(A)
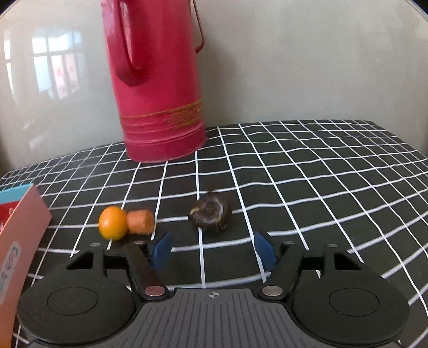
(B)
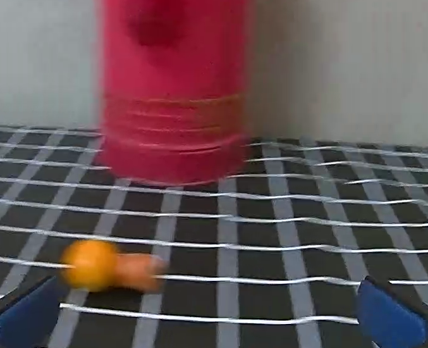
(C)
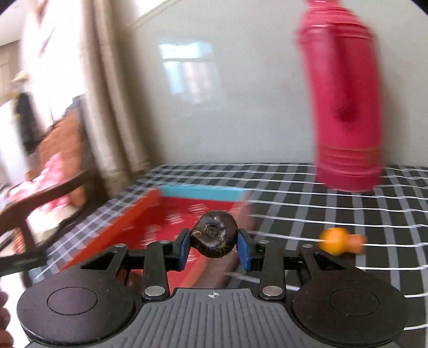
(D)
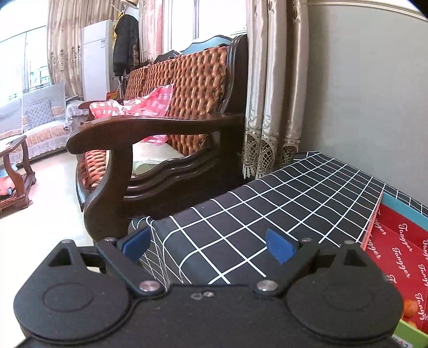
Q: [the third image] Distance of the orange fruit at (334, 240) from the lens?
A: 18.8 cm.
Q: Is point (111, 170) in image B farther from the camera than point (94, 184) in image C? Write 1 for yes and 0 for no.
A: 0
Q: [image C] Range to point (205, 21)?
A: 40.7 cm.
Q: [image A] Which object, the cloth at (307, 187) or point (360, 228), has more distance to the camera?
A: The cloth at (307, 187).
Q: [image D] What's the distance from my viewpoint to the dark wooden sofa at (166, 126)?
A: 52.8 cm.
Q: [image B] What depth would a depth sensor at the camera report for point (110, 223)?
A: 36.2 cm.
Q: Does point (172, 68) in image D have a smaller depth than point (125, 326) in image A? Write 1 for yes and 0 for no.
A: 0
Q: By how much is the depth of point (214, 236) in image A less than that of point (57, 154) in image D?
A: 183.7 cm.
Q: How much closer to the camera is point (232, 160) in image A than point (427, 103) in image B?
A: 25.4 cm.
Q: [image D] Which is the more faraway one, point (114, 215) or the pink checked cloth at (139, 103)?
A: The pink checked cloth at (139, 103).
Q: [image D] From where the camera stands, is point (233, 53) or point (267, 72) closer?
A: Point (267, 72).
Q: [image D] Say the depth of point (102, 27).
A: 184.7 cm.
